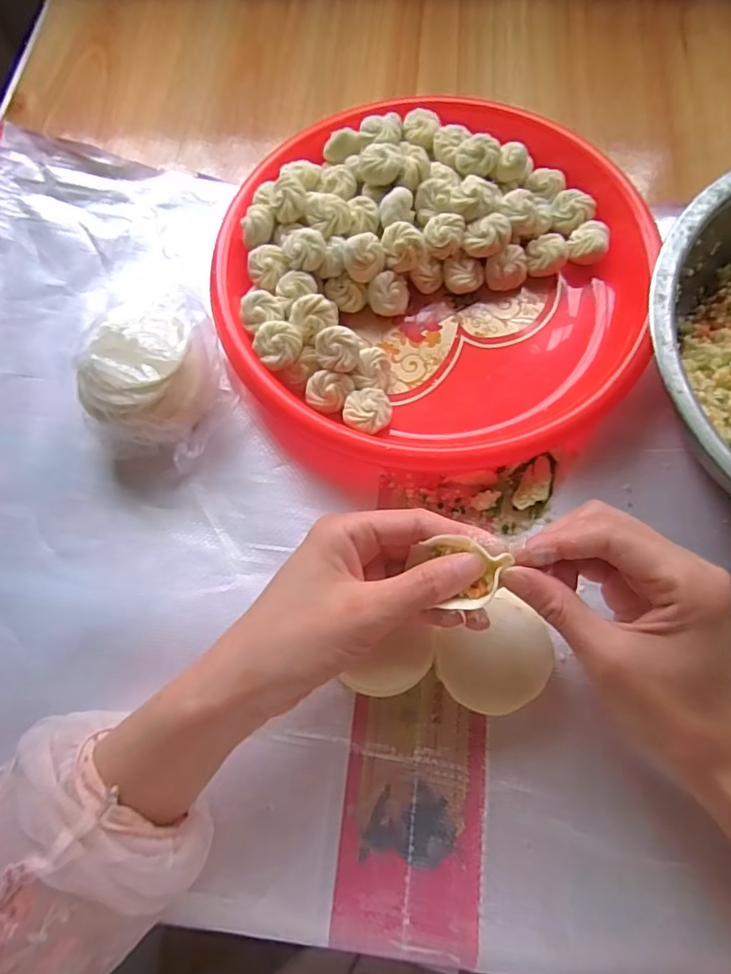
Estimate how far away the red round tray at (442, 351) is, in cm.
36.8
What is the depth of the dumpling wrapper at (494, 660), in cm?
29.1
